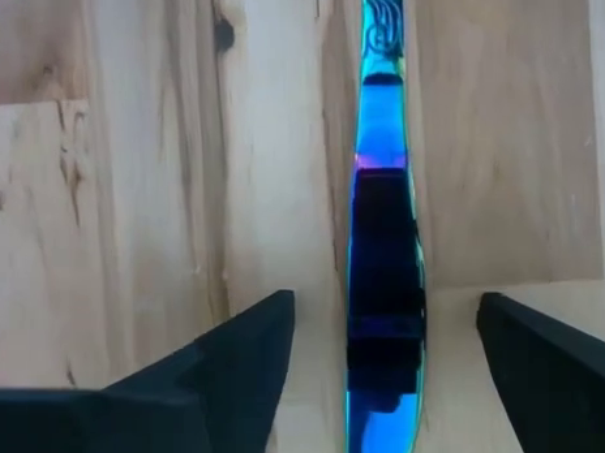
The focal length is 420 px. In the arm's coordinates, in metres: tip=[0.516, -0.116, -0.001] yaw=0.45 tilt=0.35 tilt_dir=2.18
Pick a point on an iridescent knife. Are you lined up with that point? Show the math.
Iridescent knife: at (385, 310)
Where the gripper would land: (383, 308)
Gap right in the picture ≈ 0.000 m
Gap up in the picture ≈ 0.001 m
Picture right, in the arm's axes = (cos(yaw), sin(yaw)) = (cos(0.45), sin(0.45)) = (0.900, 0.435)
Picture up, in the arm's axes = (-sin(yaw), cos(yaw)) = (-0.435, 0.900)
Move = gap right · picture right + gap up · picture up = 0.000 · (0.900, 0.435) + 0.001 · (-0.435, 0.900) = (0.000, 0.001) m
Target = tip + move = (0.516, -0.116) + (0.000, 0.001) = (0.516, -0.115) m
Distance to move = √(0.000² + 0.001²) = 0.001 m
Lined up (within 0.02 m)? 0.001 < 0.02, so yes
